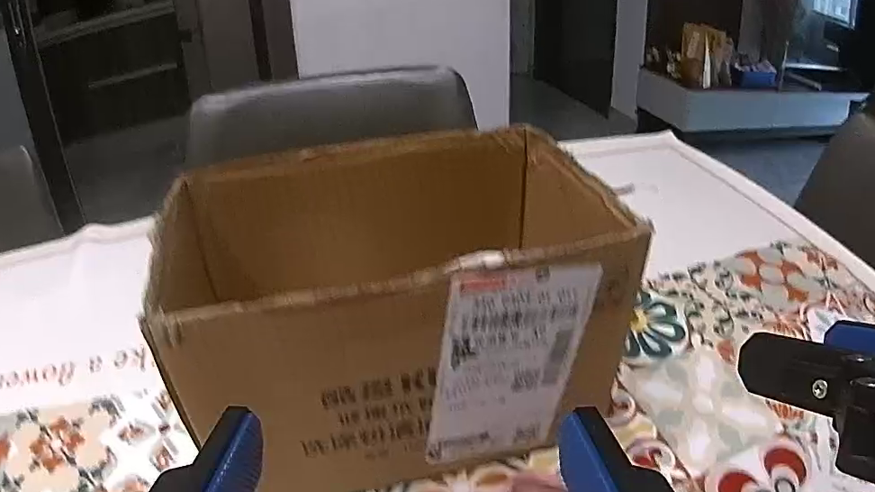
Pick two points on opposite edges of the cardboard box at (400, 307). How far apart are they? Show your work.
Real size ~ 20.0 cm
Edges: (374, 141), (427, 474)
Size in the image = sqrt((427 - 374)**2 + (474 - 141)**2) = 337 px
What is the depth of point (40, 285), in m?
0.499
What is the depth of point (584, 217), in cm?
29.9
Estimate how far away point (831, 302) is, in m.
0.407
